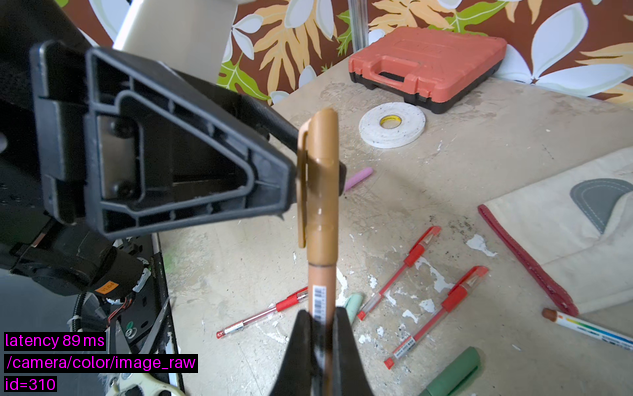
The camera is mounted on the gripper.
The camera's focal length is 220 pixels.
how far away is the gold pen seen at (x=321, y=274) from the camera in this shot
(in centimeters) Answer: Approx. 8.6 centimeters.
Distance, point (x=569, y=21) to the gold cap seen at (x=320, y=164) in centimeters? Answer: Approx. 54.6 centimeters.
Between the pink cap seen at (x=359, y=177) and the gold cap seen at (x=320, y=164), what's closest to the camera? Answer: The gold cap.
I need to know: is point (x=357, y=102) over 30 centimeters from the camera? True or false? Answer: True.
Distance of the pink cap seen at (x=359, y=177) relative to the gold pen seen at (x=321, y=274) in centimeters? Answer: Approx. 29.7 centimeters.
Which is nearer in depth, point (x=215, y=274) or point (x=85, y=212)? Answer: Point (x=85, y=212).
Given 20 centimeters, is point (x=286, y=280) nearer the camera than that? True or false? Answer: False.
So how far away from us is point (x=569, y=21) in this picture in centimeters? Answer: Approx. 35.6 centimeters.
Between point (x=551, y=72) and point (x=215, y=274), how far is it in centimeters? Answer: Approx. 66.9 centimeters.
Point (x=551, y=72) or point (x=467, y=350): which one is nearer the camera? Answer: Point (x=467, y=350).
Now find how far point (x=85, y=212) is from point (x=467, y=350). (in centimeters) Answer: Approx. 29.7 centimeters.
